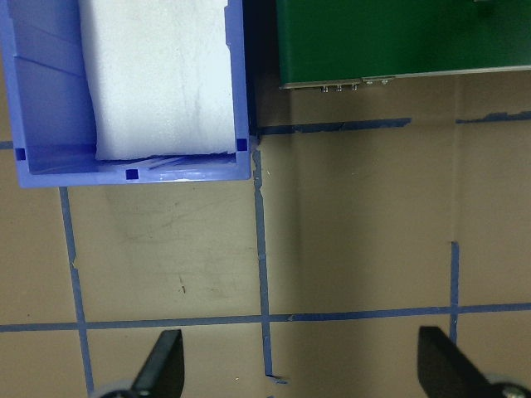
Where is the foam located at (158, 55) left-right relative to the gripper fingers, and how far?
left 13.3cm
How much approach distance remains between the fingertips and the foam located at (158, 55)?
27.6cm
In the gripper frame, where vertically is the foam located at (158, 55) compared with the gripper's line of pointing?
up 18.3cm
